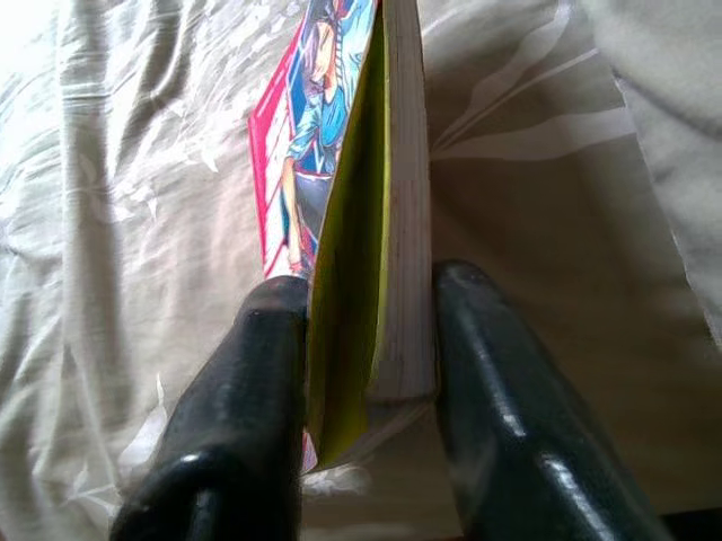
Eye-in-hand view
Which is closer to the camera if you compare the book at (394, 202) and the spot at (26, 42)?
book at (394, 202)
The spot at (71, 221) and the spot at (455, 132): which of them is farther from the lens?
spot at (71, 221)
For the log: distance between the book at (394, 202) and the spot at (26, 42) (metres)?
0.575
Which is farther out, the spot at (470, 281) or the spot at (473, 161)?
spot at (473, 161)
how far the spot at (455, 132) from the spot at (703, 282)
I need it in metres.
0.109
